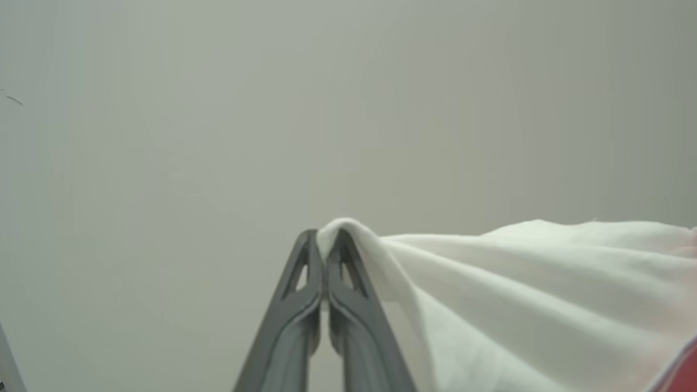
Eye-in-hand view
Query: depth of pixel 228,126
I need it in inches. Leave out the unit.
Result: 17.6
Query: Can you tell if pixel 103,87 is more than 35 inches away from the camera?
Result: No
Query: What's the spatial distance between pixel 589,44 and pixel 128,88 (inches)? Leave out the unit.
Result: 23.2
Query: distance camera pixel 554,36
I need it in inches. Leave out the unit.
Result: 20.4
Query: Distance from pixel 103,87 to pixel 380,83 (inches)? Leave out the unit.
Result: 12.9
Query: Between pixel 589,44 and pixel 170,93, which is further from where the shot was taken?
Result: pixel 589,44
Query: What's the z-distance of pixel 128,88 from the camera (inches)? Leave out the unit.
Result: 16.6
Query: So how far is pixel 554,36 from pixel 170,93 (inches)? Leave out the unit.
Result: 19.1
